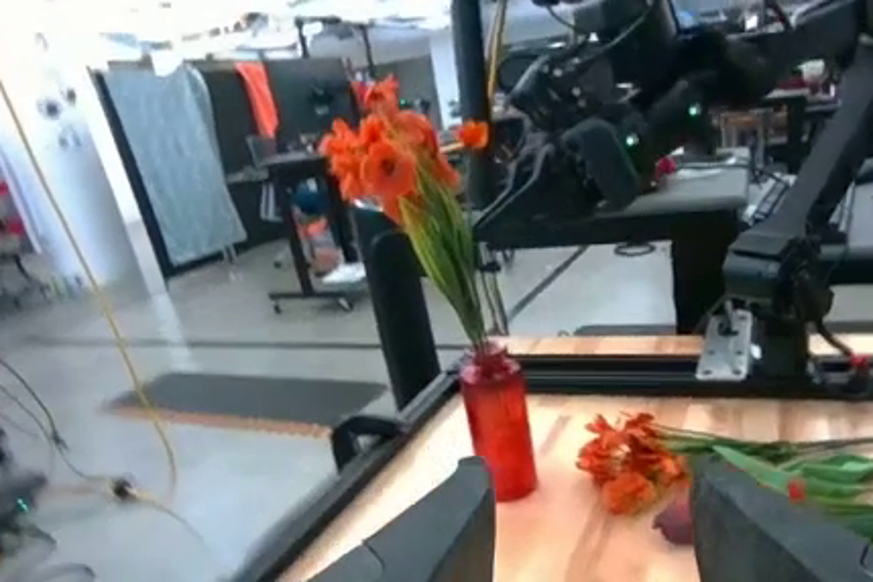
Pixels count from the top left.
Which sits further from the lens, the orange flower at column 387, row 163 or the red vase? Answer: The red vase
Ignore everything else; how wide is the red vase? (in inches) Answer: ~1.9 inches
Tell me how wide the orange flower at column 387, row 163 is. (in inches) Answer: ~1.3 inches
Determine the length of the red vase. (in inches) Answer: ~5.1 inches
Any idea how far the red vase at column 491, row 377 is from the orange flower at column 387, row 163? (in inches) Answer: ~7.6 inches
